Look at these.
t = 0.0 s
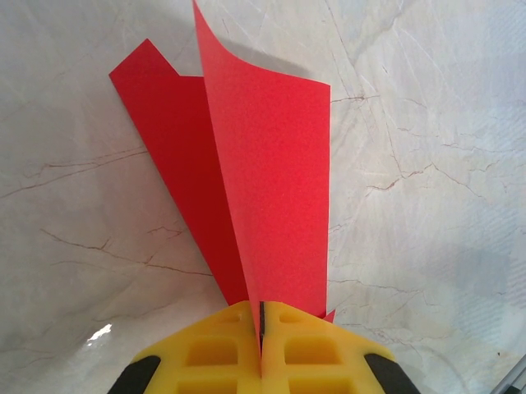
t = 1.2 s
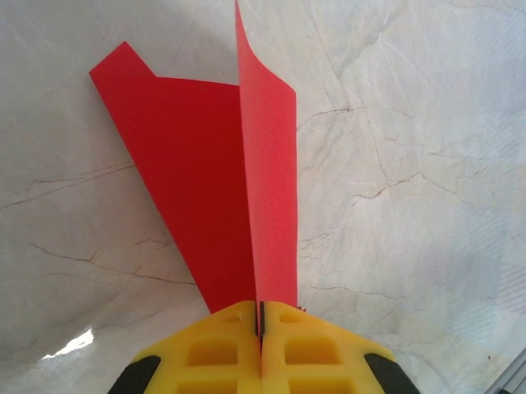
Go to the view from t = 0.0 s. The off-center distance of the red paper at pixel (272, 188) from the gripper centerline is 0.5 centimetres to the right.
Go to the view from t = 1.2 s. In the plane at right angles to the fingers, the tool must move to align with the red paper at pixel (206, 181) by 1.9 centimetres to the left and 2.8 centimetres up.
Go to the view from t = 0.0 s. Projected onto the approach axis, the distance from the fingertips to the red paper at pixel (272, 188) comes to 4.4 centimetres.
